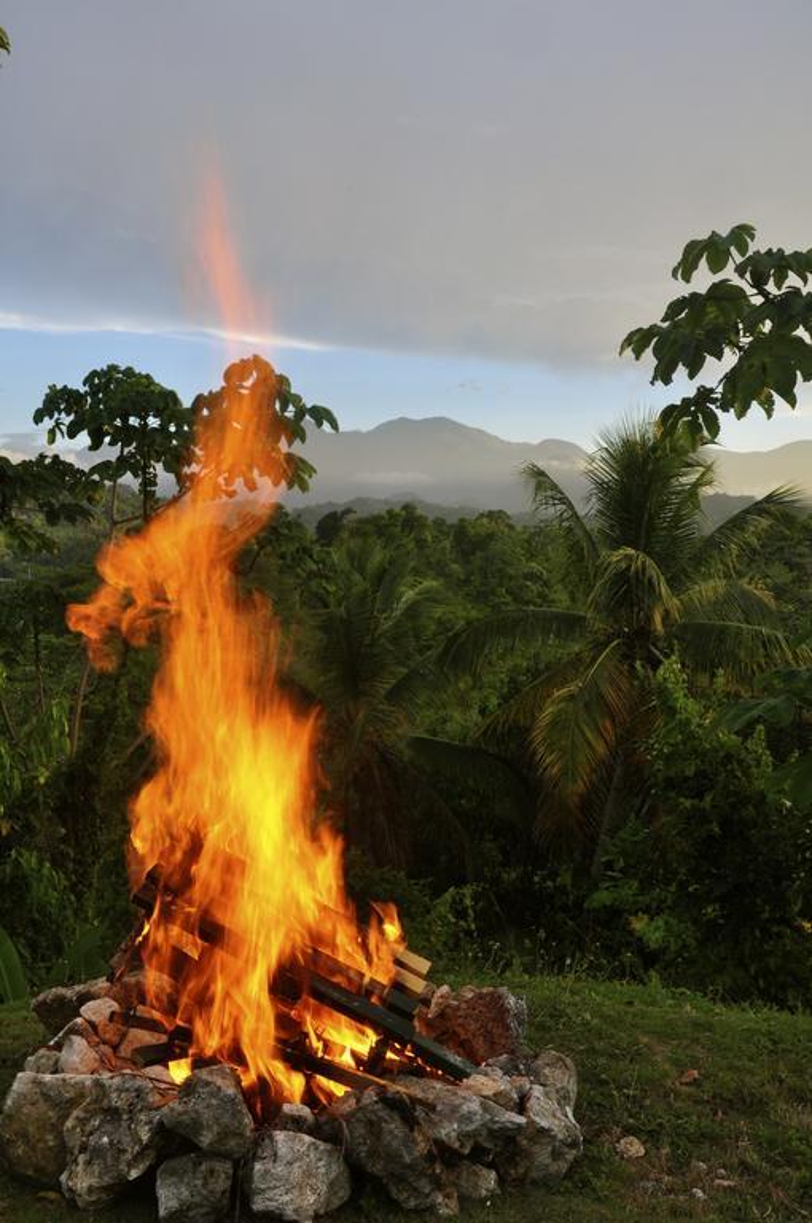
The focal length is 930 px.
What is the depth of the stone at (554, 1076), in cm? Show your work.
Opposite edges: (564, 1054), (564, 1105)
True size ≈ 30.0 cm
Size in the image = 1105 − 1054 = 51 px
Distance from the camera = focal length × true size ÷ size in the image = 930 × 30.0 ÷ 51 = 547.1 cm
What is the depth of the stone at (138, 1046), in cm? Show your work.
Opposite edges: (126, 1031), (166, 1041)
True size ≈ 24.4 cm
Size in the image = √((166 − 126)² + (1041 − 1031)²) = 41 px
Distance from the camera = focal length × true size ÷ size in the image = 930 × 24.4 ÷ 41 = 553.5 cm
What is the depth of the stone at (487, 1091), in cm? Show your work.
Opposite edges: (463, 1079), (518, 1103)
True size ≈ 32.1 cm
Size in the image = √((518 − 463)² + (1103 − 1079)²) = 60 px
Distance from the camera = focal length × true size ÷ size in the image = 930 × 32.1 ÷ 60 = 497.6 cm
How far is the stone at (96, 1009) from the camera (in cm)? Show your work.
Opposite edges: (109, 997), (87, 1022)
True size ≈ 20.7 cm
Size in the image = √((109 − 87)² + (1022 − 997)²) = 33 px
Distance from the camera = focal length × true size ÷ size in the image = 930 × 20.7 ÷ 33 = 583.4 cm
